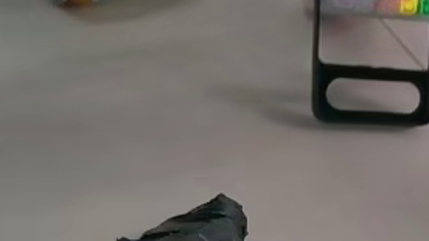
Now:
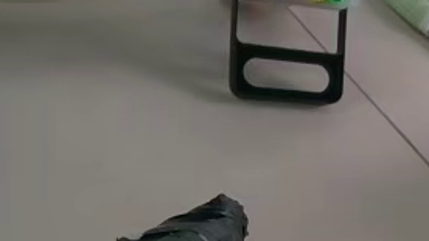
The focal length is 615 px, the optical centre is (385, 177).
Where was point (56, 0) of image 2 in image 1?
[139, 19]
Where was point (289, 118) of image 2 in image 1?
[374, 139]
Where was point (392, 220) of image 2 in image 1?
out of view
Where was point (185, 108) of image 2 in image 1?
[264, 130]
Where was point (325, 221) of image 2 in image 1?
out of view
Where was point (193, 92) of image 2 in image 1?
[273, 112]
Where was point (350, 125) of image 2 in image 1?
out of view
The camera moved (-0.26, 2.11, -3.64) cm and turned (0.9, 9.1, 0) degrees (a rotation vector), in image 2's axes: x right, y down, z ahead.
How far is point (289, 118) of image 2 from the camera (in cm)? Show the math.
Match in image 1: (374, 139)
Lens distortion: small
Corrected for the turn = (374, 139) rotated by (-0.9, -9.1, 0) degrees = (275, 148)
Parallax in y = 148 − 118 = 30 px
Pixels from centre = 148 − 177 = -29 px
Depth = (focal length × move down − pixels from centre × move ahead) / parallax = (615 × 2.11 − (-29) × (-3.64)) / 30 = (1297.65 − 105.56) / 30 = 1192.09 / 30 = 39.7 cm
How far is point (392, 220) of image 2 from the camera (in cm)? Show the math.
Match in image 1: out of view, so can't triangulate
Depth ≈ 36.3 cm
